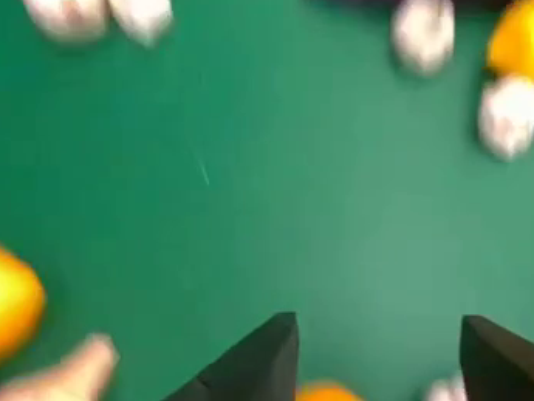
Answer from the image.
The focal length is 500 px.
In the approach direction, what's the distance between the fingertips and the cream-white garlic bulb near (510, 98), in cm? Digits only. 16.9
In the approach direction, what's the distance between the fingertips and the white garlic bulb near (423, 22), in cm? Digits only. 19.9
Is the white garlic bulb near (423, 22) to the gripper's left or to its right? right
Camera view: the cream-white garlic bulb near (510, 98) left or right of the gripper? right
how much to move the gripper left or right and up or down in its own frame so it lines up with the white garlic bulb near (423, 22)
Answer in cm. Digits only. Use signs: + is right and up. [3.6, 7.5]
